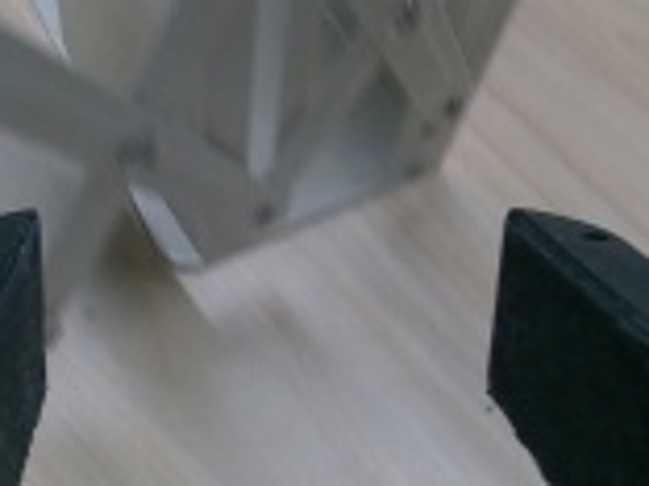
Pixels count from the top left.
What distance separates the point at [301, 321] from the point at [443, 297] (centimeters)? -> 3.9 cm
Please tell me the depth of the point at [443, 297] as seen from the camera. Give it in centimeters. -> 25.2 cm
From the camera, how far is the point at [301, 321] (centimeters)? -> 24.3 cm
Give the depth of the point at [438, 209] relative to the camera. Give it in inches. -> 10.4 in
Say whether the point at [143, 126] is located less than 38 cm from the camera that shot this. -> yes
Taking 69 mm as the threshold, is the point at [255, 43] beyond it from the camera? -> yes
